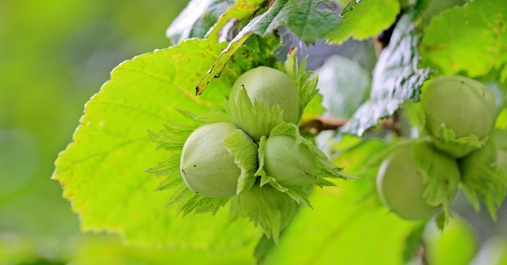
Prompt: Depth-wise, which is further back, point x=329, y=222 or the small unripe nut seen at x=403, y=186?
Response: point x=329, y=222

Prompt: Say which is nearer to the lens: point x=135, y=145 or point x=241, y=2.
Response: point x=241, y=2

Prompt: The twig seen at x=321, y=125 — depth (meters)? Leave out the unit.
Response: 0.144

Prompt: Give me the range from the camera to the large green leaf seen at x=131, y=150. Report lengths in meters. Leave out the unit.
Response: 0.129

